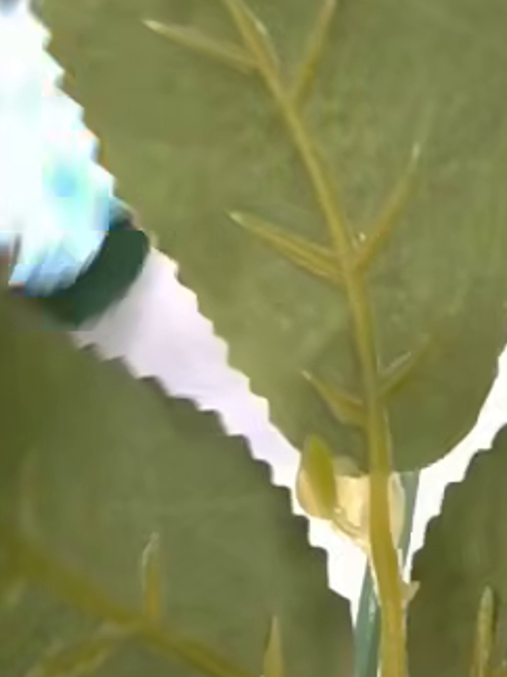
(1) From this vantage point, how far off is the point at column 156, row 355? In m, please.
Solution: Around 0.238 m.
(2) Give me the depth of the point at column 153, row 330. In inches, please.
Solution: Around 9.4 in.
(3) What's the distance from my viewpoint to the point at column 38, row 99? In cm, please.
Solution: Around 24.7 cm.
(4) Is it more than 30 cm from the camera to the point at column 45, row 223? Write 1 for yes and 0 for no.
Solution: 0
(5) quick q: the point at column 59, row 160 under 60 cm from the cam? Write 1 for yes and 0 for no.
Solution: 1
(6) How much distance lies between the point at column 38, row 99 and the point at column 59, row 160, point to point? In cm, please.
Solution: Around 1.9 cm.
